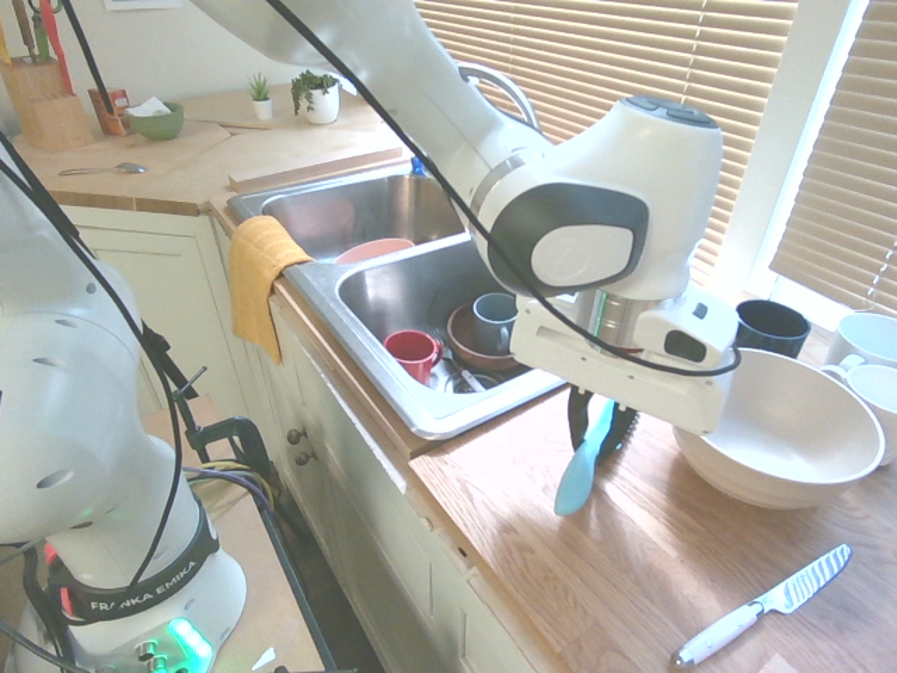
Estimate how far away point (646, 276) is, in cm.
40.5
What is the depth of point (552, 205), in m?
0.346
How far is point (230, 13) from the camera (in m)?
0.258
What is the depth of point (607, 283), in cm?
38.2
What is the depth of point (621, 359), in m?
0.479
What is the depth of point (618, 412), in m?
0.516
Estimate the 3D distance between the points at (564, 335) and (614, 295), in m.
0.092
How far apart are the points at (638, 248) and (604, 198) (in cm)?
4.5
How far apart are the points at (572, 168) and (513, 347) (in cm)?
22.3
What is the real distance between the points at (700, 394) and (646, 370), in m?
0.046
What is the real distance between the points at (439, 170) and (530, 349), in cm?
19.1
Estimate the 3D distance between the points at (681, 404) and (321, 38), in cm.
38.1
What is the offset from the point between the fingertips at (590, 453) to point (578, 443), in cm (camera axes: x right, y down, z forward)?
-1.6, -1.3, -1.2
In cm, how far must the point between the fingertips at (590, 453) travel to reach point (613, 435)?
5.4
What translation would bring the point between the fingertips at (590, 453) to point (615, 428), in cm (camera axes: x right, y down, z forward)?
1.1, -3.5, -5.2
